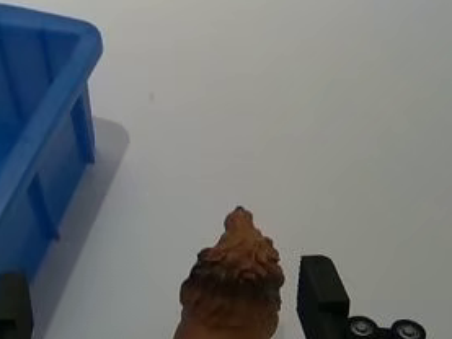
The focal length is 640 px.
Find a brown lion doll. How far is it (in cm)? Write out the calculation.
Location: (226, 316)
Opposite edges: (182, 307), (275, 331)
Span in the image = √((275 − 182)² + (331 − 307)²) = 96 px
True span ≈ 3.2 cm
Depth = focal length × true span ÷ span in the image = 640 × 3.2 ÷ 96 = 21.3 cm
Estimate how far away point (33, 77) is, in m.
0.308
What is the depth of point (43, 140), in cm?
24.0
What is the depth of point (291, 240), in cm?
29.0
